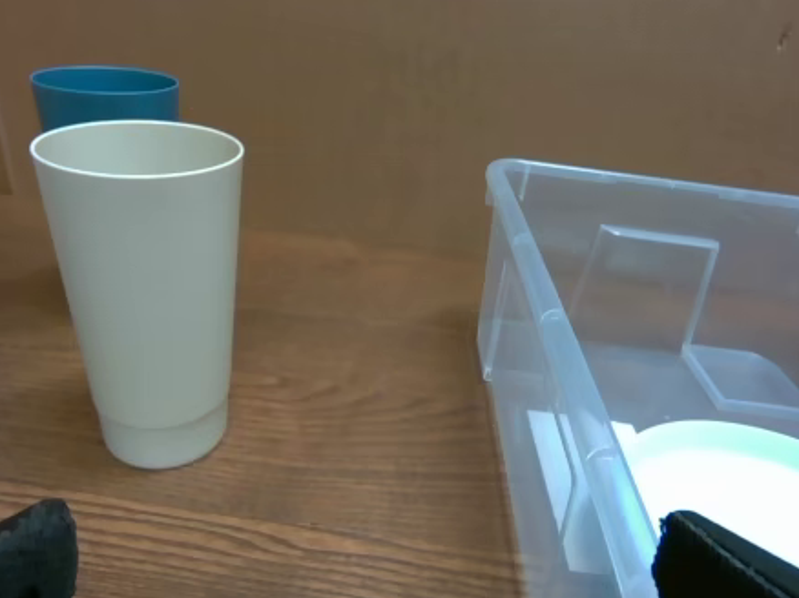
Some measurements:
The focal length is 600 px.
In the gripper's frame, the blue cup seen at (83, 101) sits relative to its pointing line, up or down, at 3.6cm up.
Moving straight along its axis, the tool tip reaches the level of the blue cup seen at (83, 101) after 29.5cm.
To reach the blue cup seen at (83, 101), the hand has to go left.
